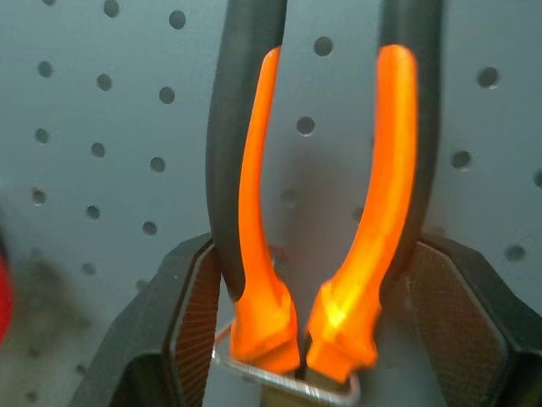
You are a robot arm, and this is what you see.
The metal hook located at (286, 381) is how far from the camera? 93 millimetres, roughly.
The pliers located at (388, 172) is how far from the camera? 73 millimetres, roughly.
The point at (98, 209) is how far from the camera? 132 millimetres, roughly.
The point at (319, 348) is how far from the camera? 91 millimetres, roughly.
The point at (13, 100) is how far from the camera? 130 millimetres, roughly.
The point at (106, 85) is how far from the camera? 122 millimetres, roughly.
